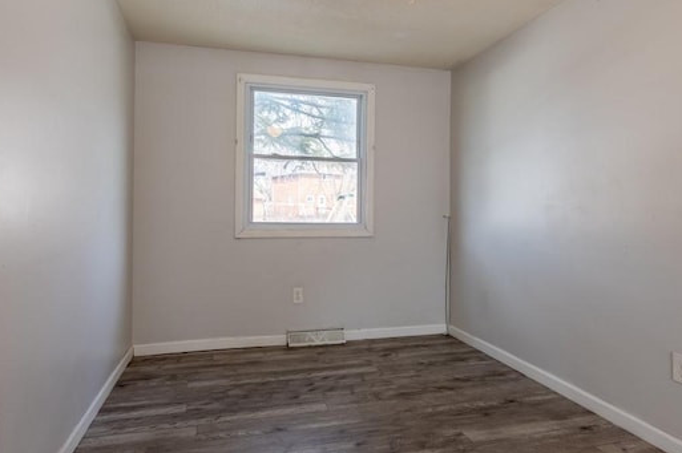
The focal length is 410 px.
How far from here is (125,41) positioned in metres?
2.73

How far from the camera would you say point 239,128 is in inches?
127

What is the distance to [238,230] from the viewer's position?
326 cm

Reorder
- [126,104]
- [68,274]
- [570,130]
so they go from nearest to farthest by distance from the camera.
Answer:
[68,274] < [570,130] < [126,104]

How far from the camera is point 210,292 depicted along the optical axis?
10.6 feet

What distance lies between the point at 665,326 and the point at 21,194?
2.63m

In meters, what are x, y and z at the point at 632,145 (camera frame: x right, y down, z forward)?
(1.43, -0.40, 1.99)

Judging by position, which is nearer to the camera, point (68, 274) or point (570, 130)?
point (68, 274)

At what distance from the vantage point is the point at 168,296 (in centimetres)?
317

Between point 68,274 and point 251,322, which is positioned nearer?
point 68,274

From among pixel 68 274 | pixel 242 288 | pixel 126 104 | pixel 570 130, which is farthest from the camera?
pixel 242 288

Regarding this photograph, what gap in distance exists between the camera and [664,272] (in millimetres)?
1869

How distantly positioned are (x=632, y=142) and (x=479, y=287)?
1.62m

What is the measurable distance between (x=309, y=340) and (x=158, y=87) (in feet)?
7.48

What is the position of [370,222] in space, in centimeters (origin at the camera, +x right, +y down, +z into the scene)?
(25, -4, 350)

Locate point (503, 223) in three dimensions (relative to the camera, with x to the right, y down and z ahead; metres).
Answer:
(1.18, -0.02, 2.99)

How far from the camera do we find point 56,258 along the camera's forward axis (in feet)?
5.39

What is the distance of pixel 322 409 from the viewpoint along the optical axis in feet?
7.51

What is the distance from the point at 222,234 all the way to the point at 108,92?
4.24 ft

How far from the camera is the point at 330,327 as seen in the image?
11.3 ft

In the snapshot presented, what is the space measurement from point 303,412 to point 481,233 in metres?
1.89

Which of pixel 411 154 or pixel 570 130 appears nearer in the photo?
pixel 570 130

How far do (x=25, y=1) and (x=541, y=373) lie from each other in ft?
10.2
